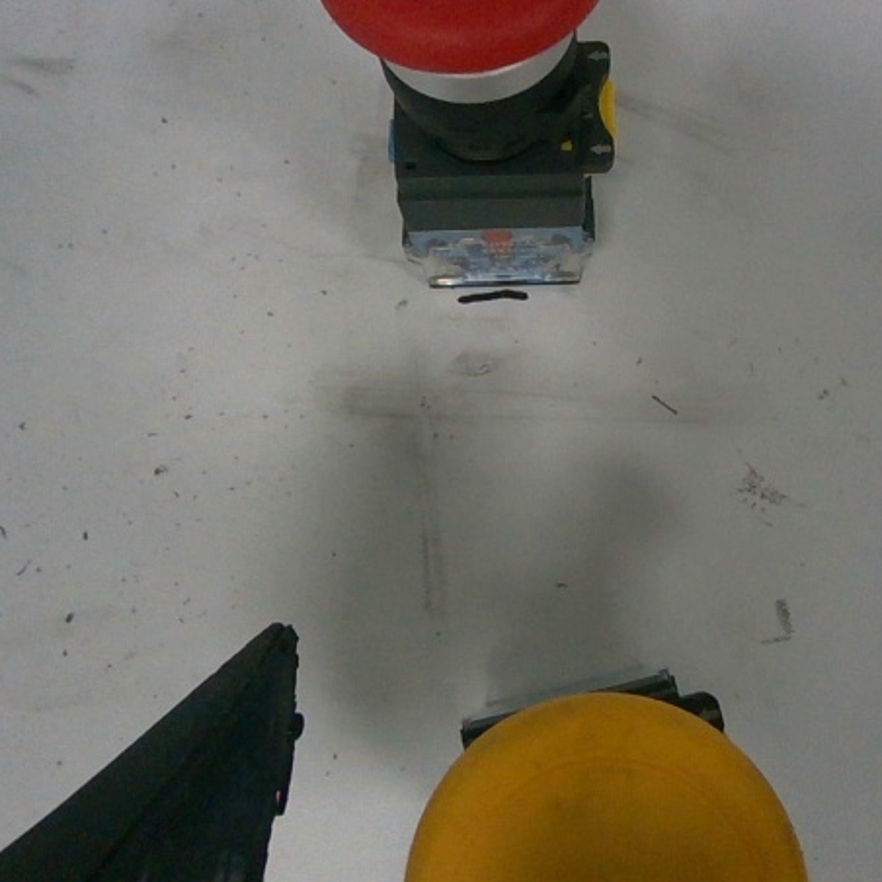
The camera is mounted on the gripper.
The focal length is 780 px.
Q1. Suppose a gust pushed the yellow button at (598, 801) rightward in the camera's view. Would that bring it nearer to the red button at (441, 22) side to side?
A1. no

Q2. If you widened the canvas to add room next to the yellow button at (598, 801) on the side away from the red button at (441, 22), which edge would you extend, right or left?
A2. right

